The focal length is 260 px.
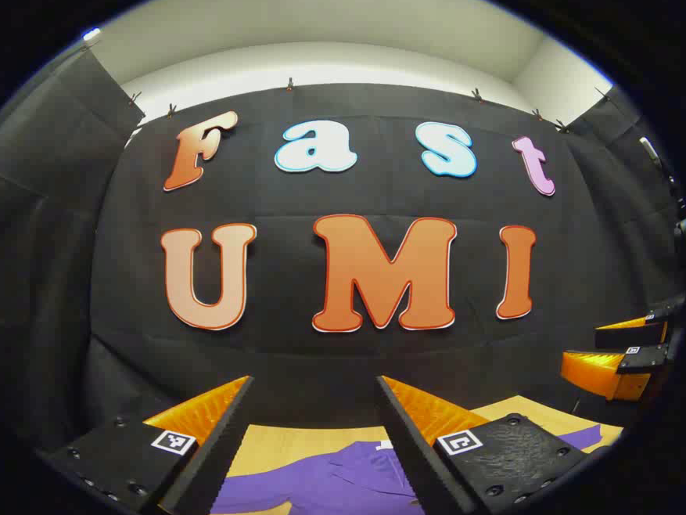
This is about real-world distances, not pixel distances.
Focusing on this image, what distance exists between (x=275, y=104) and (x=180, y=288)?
757mm

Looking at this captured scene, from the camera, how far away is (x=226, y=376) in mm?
604

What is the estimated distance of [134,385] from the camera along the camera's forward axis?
21.34 inches

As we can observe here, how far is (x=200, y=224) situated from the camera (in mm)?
640

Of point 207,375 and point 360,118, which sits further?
point 360,118

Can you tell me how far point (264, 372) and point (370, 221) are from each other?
56.3 centimetres

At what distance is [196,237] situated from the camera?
63.4 cm

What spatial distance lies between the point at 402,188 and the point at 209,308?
0.67m

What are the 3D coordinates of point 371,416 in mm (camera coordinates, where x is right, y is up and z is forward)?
(107, -566, 640)

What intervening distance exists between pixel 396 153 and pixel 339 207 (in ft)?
0.89

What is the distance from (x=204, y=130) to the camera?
0.68m

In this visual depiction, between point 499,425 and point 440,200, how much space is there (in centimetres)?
69.1

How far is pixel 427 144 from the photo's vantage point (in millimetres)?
685

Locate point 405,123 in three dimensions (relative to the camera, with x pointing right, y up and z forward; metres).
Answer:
(0.218, 0.505, 0.704)

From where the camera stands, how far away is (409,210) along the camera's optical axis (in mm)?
667

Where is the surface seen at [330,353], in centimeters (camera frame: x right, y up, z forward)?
(-3.0, -29.3, 63.0)

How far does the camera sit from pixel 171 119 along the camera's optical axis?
69.0 centimetres

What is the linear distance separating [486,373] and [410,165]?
30.75 inches

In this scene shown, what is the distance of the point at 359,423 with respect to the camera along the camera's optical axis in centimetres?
63.5
